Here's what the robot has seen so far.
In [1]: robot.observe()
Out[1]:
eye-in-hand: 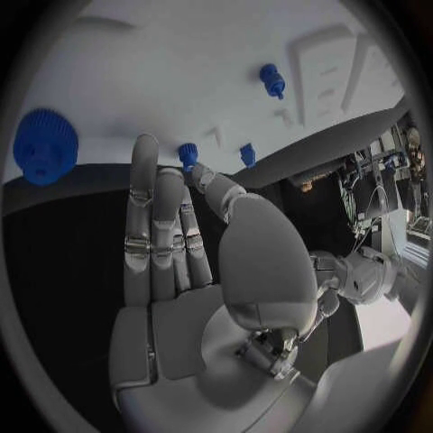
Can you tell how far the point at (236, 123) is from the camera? Roughly 10.9 cm
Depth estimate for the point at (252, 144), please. Roughly 15.9 cm
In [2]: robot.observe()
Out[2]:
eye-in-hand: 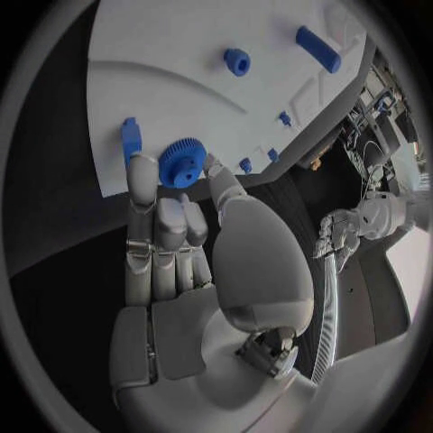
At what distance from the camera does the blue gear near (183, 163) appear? Roughly 11.9 cm
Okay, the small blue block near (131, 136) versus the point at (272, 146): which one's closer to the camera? The small blue block near (131, 136)
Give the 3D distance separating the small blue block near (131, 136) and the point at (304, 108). Roughly 25.2 cm
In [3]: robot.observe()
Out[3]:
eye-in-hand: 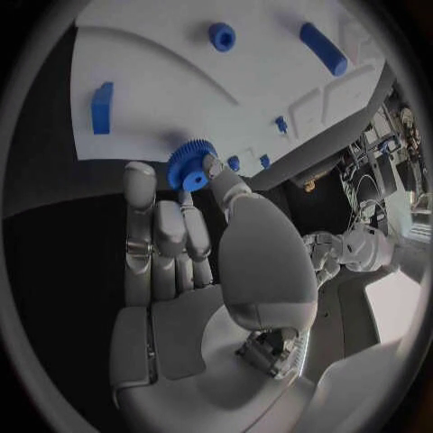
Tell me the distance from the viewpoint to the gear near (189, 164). Roughly 12.0 cm
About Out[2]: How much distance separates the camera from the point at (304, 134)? Roughly 27.5 cm
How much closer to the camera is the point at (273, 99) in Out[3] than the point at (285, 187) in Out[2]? 155.1 cm
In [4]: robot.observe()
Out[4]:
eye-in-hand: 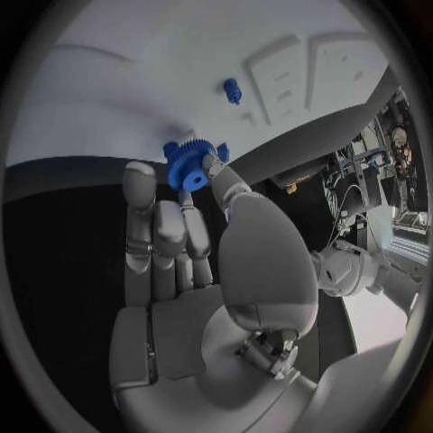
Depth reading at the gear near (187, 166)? Roughly 12.3 cm
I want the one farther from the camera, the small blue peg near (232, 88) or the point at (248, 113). The point at (248, 113)
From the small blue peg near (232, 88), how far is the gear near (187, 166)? Roughly 7.6 cm
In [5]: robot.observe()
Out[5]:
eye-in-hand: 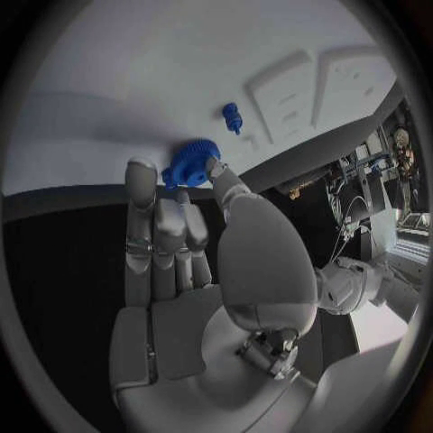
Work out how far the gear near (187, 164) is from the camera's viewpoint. Roughly 12.3 cm
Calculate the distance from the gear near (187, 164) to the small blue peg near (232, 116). Roughly 6.2 cm
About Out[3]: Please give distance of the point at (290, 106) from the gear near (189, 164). Roughly 15.5 cm
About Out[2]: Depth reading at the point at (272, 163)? Roughly 35.6 cm
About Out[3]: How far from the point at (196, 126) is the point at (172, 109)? Roughly 3.6 cm
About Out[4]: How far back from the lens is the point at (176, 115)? Roughly 10.7 cm
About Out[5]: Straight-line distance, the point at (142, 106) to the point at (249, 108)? Roughly 8.6 cm
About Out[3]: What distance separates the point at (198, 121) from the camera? Roughly 11.8 cm
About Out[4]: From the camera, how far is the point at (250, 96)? Roughly 10.6 cm
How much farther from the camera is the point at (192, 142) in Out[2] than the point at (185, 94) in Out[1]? 5.0 cm
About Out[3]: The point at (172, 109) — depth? Roughly 9.4 cm
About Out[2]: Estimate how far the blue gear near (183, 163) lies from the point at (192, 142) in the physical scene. Roughly 2.0 cm
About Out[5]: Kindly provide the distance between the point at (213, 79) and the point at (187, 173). Roughly 8.1 cm
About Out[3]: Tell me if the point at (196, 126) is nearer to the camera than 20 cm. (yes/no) Yes
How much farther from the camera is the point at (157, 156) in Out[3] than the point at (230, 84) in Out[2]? 7.2 cm
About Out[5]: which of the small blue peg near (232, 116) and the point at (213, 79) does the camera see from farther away The small blue peg near (232, 116)
